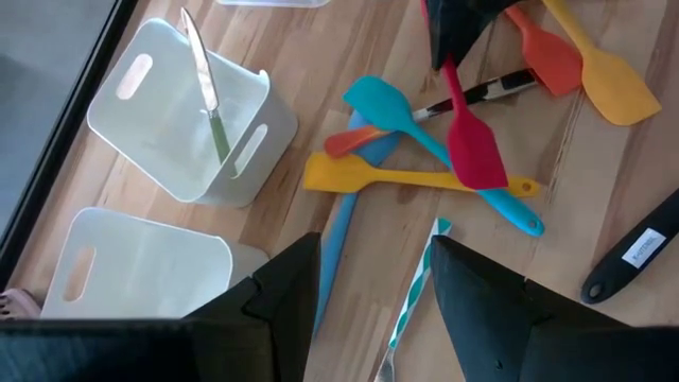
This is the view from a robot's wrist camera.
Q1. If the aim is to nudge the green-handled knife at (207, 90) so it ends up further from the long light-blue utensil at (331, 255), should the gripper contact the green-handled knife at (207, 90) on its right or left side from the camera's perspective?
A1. Right.

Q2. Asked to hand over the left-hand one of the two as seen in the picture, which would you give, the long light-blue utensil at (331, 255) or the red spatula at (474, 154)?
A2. The long light-blue utensil.

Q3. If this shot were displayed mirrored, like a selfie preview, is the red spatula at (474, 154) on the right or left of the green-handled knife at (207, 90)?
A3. Left.

